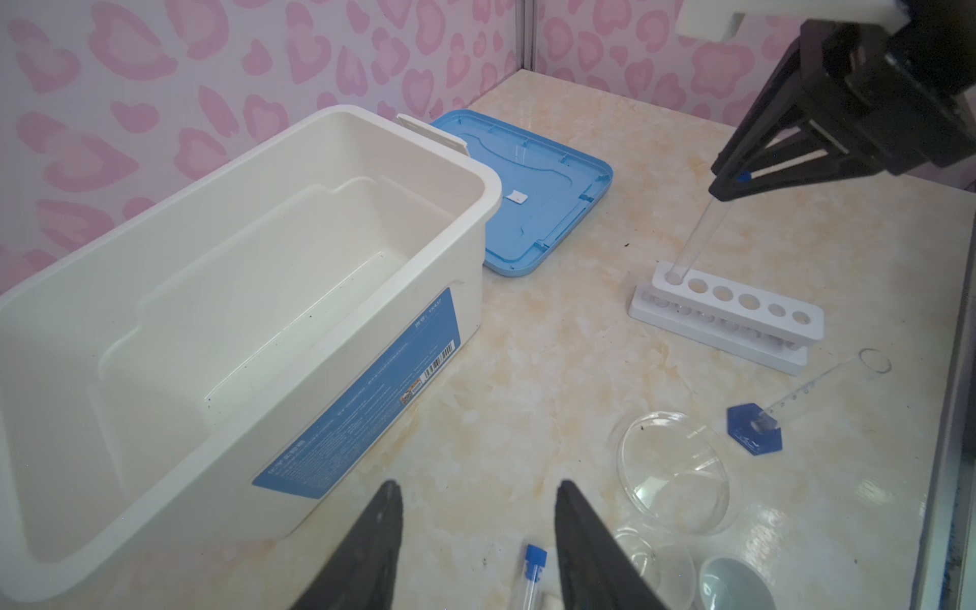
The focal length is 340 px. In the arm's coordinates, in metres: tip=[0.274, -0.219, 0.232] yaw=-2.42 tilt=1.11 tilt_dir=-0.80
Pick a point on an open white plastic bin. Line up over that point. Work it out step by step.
Open white plastic bin: at (210, 501)
Going straight down, the gripper lands at: (501, 552)
Error right in the image ≈ -0.158 m
Error up in the image ≈ 0.018 m
Image right, in the arm's axes = (cos(yaw), sin(yaw)) = (cos(-2.42), sin(-2.42)) = (-0.751, -0.661)
Image up, in the arm's axes = (-sin(yaw), cos(yaw)) = (0.661, -0.751)
Move = error right · image right + error up · image up = -0.158 · (-0.751, -0.661) + 0.018 · (0.661, -0.751) = (0.131, 0.091) m
New position = tip + move = (0.274, -0.219) + (0.131, 0.091) = (0.405, -0.128) m
Distance to move = √(0.131² + 0.091²) = 0.160 m
Lined up to begin with (within 0.02 m)? 0.160 ≥ 0.02, so no
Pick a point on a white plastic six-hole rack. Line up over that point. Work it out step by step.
White plastic six-hole rack: at (713, 337)
Going straight down, the gripper lands at: (501, 552)
Error right in the image ≈ 0.222 m
Error up in the image ≈ 0.162 m
Image right, in the arm's axes = (cos(yaw), sin(yaw)) = (cos(-2.42), sin(-2.42)) = (-0.751, -0.661)
Image up, in the arm's axes = (-sin(yaw), cos(yaw)) = (0.661, -0.751)
Move = error right · image right + error up · image up = 0.222 · (-0.751, -0.661) + 0.162 · (0.661, -0.751) = (-0.060, -0.268) m
New position = tip + move = (0.274, -0.219) + (-0.060, -0.268) = (0.214, -0.487) m
Distance to move = √((-0.060)² + (-0.268)²) = 0.275 m
Lined up to begin with (within 0.02 m)? 0.275 ≥ 0.02, so no
